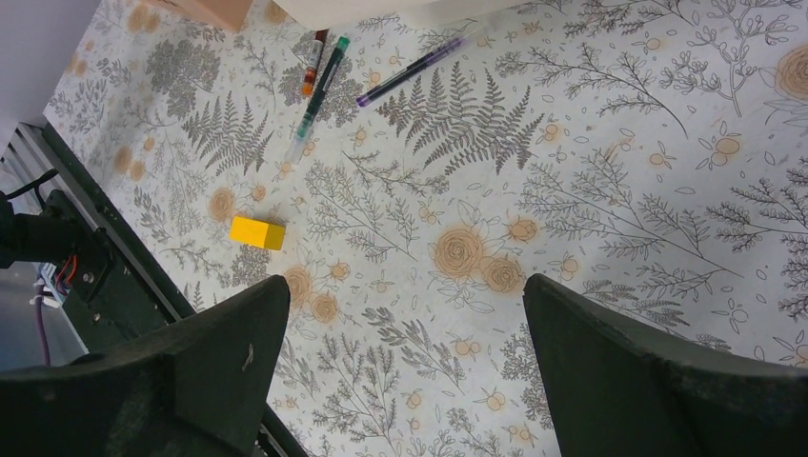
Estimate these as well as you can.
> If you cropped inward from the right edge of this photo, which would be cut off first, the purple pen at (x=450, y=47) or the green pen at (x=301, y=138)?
the purple pen
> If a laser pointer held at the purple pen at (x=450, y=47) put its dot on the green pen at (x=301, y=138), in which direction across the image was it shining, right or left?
left
